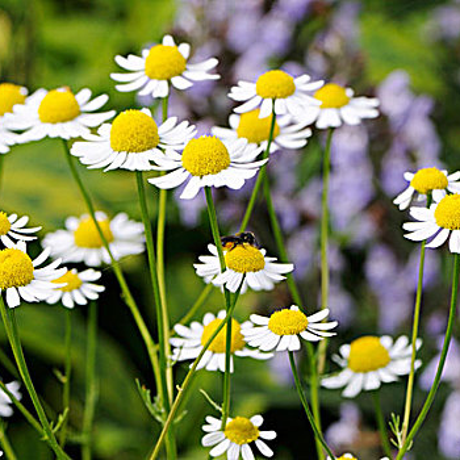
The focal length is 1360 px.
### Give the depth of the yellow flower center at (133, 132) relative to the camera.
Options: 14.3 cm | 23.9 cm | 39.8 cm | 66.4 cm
23.9 cm

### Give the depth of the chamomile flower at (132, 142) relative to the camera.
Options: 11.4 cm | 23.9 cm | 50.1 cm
23.9 cm

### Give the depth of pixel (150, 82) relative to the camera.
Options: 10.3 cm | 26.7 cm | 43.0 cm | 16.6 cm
26.7 cm

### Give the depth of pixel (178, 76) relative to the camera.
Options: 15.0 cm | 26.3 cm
26.3 cm

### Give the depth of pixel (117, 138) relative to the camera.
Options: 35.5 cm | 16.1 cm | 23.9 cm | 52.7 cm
23.9 cm

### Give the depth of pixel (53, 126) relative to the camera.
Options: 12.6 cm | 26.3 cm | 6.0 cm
26.3 cm

